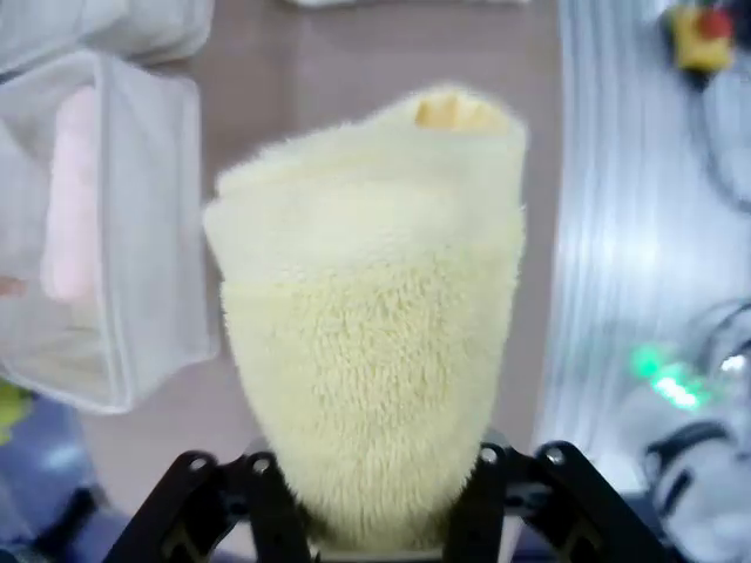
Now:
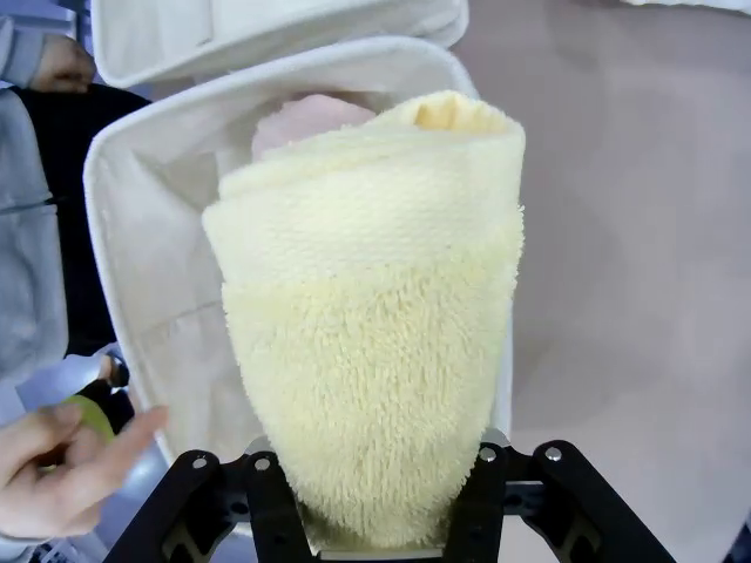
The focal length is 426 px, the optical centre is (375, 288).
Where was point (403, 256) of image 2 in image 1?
moved
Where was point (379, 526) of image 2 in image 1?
moved
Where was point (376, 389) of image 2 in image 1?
moved
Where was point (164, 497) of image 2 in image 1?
on the gripper
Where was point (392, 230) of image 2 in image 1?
moved
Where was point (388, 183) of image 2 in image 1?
moved
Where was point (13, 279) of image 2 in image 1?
out of view
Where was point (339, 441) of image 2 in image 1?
moved
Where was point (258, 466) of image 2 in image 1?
on the gripper
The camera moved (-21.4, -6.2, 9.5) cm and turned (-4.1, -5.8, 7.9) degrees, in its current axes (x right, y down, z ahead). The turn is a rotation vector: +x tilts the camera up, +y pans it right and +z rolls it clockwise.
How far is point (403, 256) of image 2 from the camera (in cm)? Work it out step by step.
In image 1: it moved, so can't triangulate
Depth ≈ 8.3 cm
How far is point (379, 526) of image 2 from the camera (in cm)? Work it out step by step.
In image 1: it moved, so can't triangulate
Depth ≈ 10.2 cm
